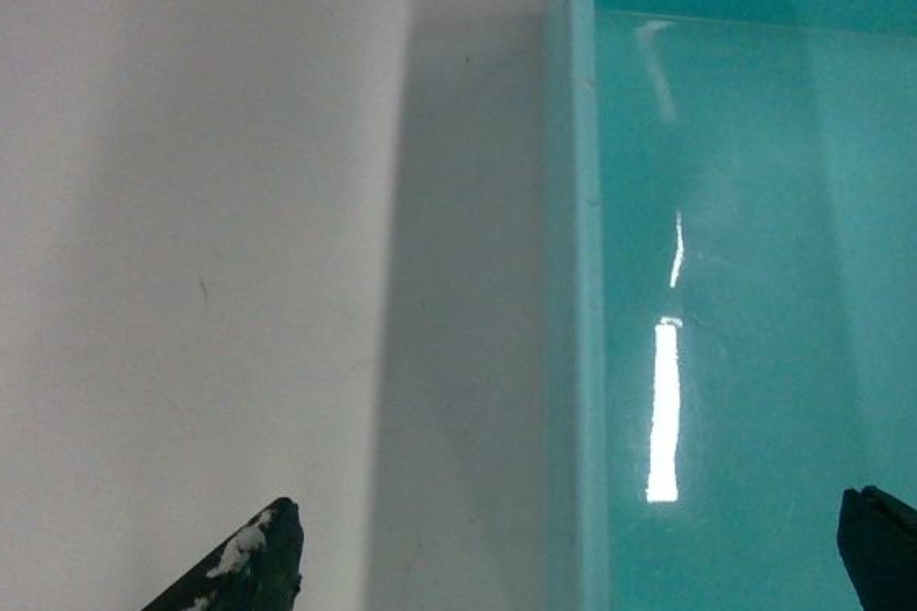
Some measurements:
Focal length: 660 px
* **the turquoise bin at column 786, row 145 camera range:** 22.2 centimetres
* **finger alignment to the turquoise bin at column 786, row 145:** 8.3 centimetres right and 2.4 centimetres up
